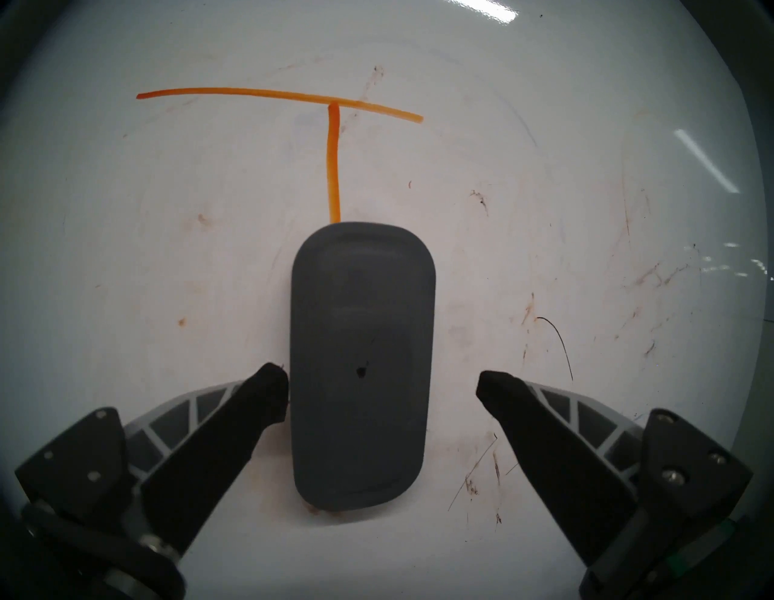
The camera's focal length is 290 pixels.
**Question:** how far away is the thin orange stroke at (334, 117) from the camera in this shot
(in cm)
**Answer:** 12.2

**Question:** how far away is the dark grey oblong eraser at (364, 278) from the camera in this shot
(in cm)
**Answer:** 10.9

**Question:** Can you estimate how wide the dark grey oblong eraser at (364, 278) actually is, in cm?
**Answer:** 5.8

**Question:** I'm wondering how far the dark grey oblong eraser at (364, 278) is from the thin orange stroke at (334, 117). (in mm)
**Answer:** 74

